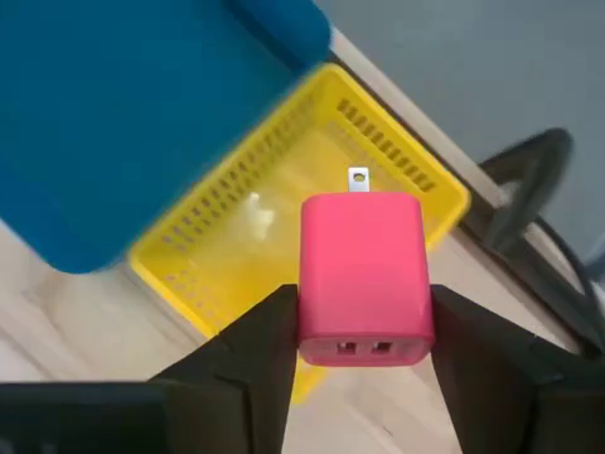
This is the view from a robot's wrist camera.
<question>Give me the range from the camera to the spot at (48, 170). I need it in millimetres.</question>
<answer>around 262 mm</answer>
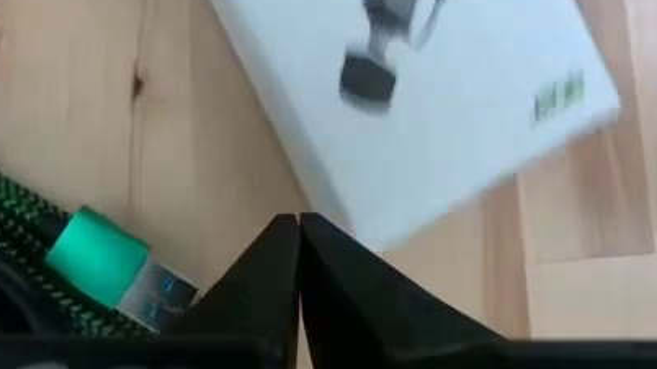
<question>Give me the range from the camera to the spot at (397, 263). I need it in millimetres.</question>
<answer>around 139 mm</answer>
